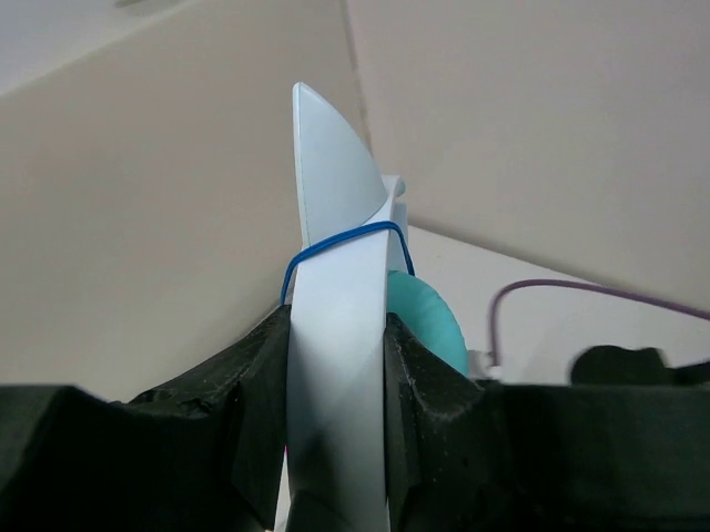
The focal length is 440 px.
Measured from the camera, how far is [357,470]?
0.12 meters

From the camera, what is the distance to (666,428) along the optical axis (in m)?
0.03

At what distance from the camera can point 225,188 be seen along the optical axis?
0.70 m

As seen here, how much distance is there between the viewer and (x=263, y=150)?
730 mm

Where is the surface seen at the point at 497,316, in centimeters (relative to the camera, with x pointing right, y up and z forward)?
(25.5, -8.3, 77.8)

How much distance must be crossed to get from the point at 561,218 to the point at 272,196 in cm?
51.9

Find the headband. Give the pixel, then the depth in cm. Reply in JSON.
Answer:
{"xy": [331, 178], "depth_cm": 13.6}

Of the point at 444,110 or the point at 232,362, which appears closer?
the point at 232,362

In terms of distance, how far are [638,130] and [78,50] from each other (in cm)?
73.2

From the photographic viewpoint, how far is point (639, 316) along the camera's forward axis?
0.73 meters

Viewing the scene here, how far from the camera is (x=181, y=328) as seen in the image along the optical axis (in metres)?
0.73

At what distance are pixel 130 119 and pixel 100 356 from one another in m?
0.34

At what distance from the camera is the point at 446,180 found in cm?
89.0

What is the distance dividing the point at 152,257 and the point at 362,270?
595 millimetres

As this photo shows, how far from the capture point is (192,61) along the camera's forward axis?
58.3 centimetres

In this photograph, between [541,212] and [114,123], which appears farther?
[541,212]

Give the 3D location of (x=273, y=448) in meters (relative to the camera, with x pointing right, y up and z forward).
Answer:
(-0.021, -0.046, 0.113)

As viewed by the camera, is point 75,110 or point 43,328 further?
point 43,328
